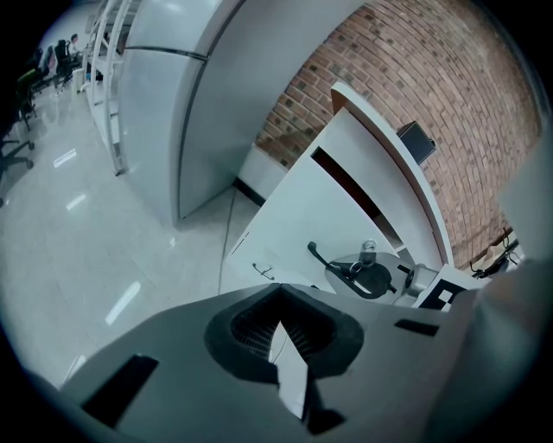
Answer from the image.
Guess how far point [266, 114] is from the lens.
Roughly 0.577 meters from the viewpoint.
If I'm looking through this camera, how far away is the small handle near [263, 272]?
0.540 meters or so.
Depth estimate for point [168, 176], please.
Point [168, 176] sits about 0.326 meters away.
Is point [167, 290] more remote from the camera than point [333, 192]? Write 1 for yes and 0 for no.
1
Which of point [328, 188] and point [214, 217] is at the greater distance from the camera?
It's point [214, 217].
Tell me the distance from the camera to point [269, 266].
Depth: 0.491 meters.
